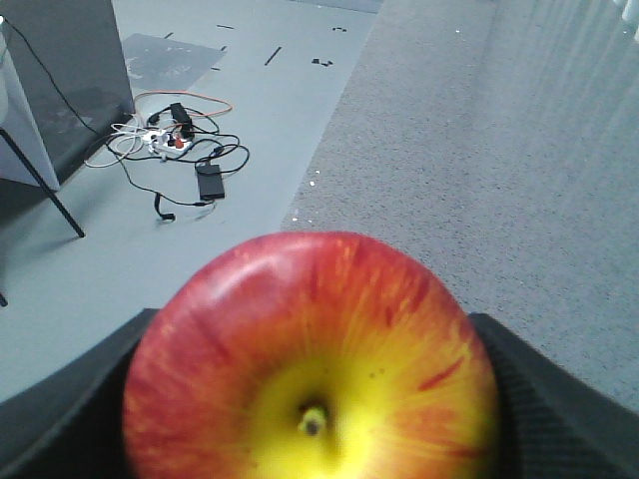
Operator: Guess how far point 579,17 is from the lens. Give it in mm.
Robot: I'd say 1357 millimetres.
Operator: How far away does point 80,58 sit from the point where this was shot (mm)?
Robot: About 1984 millimetres from the camera.
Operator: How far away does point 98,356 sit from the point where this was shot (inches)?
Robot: Roughly 3.8 inches.
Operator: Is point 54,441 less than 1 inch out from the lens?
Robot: no
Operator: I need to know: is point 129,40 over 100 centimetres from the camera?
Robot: yes
